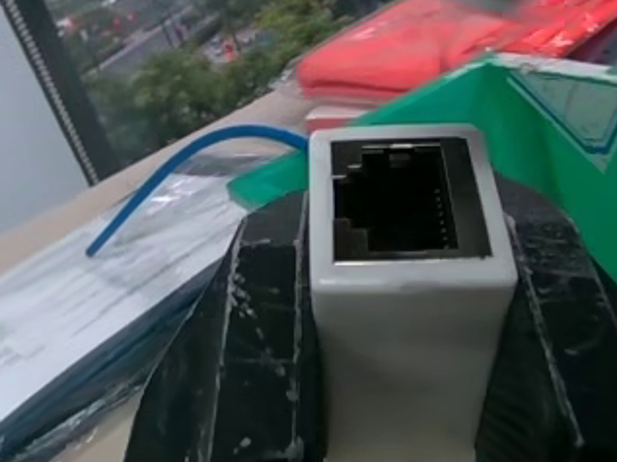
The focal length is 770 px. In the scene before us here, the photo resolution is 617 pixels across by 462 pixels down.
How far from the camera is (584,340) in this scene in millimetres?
62

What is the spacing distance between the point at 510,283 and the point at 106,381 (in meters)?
0.271

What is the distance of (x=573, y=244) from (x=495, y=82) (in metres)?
0.193

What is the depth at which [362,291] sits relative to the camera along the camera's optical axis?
0.068 metres

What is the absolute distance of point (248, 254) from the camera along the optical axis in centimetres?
7.2

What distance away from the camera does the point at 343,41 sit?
1.784 feet

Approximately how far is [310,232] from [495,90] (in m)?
0.200

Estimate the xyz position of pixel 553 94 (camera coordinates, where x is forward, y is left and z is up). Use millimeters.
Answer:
(234, -76, 42)

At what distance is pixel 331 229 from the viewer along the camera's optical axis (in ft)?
0.239

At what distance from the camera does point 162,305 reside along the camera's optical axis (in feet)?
1.072

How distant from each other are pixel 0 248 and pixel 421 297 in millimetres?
638

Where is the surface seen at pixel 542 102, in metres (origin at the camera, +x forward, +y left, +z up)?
(0.240, -0.074, 0.041)

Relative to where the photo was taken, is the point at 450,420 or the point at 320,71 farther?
the point at 320,71

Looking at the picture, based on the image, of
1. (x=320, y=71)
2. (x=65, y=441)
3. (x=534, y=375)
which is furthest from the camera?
(x=320, y=71)

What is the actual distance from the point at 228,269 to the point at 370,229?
0.051 ft

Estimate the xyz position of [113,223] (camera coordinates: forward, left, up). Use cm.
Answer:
(42.5, 10.7, 0.5)

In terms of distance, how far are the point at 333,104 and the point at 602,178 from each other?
1.053 ft

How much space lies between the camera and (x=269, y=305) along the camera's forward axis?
66mm

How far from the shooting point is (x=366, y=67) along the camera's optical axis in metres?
0.475

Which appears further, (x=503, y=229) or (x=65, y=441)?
(x=65, y=441)

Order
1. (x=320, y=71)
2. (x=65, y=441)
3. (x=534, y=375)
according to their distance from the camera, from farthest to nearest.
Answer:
(x=320, y=71)
(x=65, y=441)
(x=534, y=375)

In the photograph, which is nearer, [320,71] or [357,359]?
[357,359]

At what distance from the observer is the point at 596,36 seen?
44.2 cm
